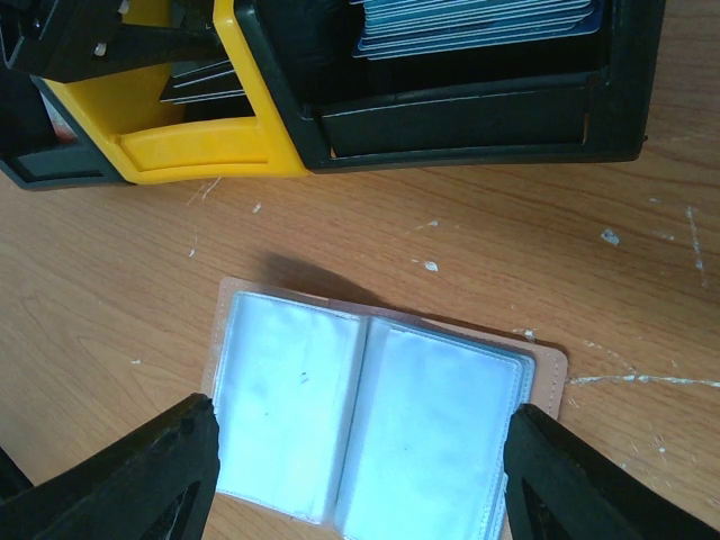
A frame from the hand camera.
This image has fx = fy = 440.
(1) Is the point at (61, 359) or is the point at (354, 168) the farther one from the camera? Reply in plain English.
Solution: The point at (61, 359), it's more distant.
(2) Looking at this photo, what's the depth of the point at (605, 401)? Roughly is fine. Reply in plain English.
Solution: The point at (605, 401) sits about 0.15 meters away.
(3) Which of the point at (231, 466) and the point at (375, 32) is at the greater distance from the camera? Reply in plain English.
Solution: The point at (231, 466), I'd say.
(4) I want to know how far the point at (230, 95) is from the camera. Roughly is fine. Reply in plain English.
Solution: That's 0.21 meters.
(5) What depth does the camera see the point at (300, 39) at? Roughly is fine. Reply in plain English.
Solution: Around 0.16 meters.
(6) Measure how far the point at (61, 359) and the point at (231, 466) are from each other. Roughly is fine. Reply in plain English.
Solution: It's about 0.20 meters.
